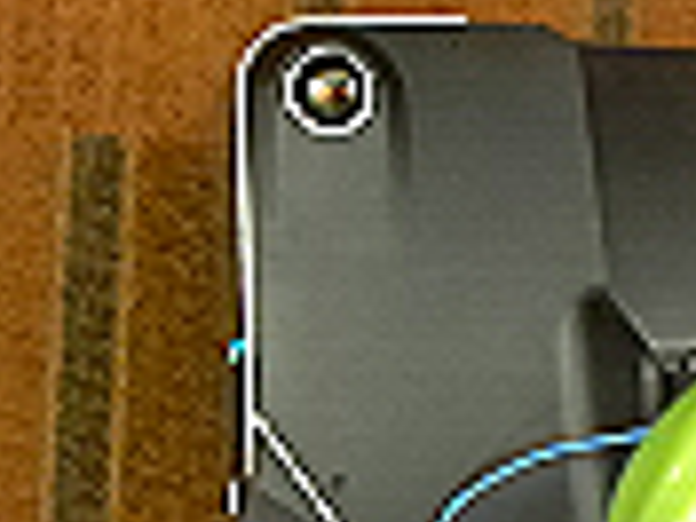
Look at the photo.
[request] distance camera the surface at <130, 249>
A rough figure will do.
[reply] Roughly 28in.
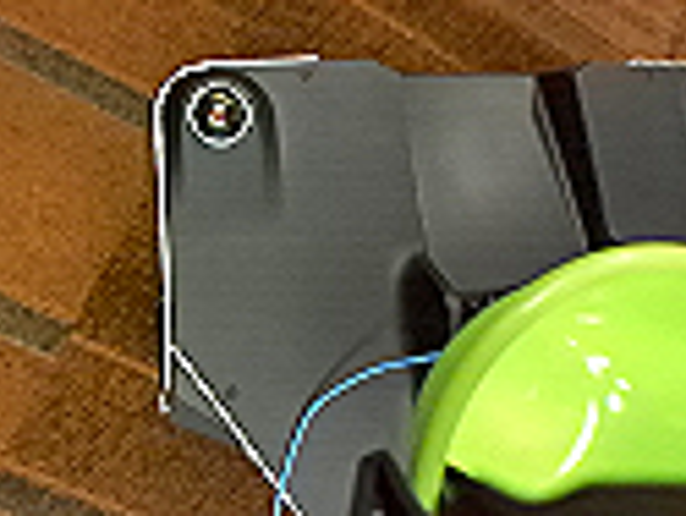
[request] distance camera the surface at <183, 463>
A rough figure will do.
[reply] Roughly 26in.
